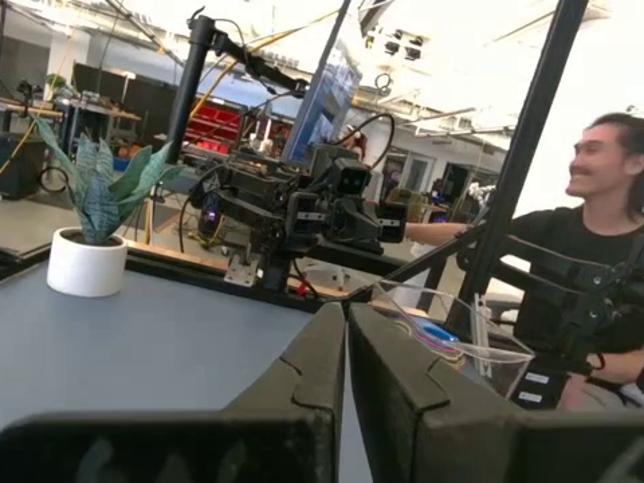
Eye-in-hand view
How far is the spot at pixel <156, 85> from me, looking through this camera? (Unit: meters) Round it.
4.44m
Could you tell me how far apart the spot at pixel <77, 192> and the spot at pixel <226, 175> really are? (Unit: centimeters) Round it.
34cm
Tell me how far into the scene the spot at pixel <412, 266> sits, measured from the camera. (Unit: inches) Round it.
30in
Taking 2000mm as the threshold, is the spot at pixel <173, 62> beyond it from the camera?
yes
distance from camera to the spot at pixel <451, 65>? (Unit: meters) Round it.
4.44m
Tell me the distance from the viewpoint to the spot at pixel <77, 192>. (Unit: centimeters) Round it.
56cm
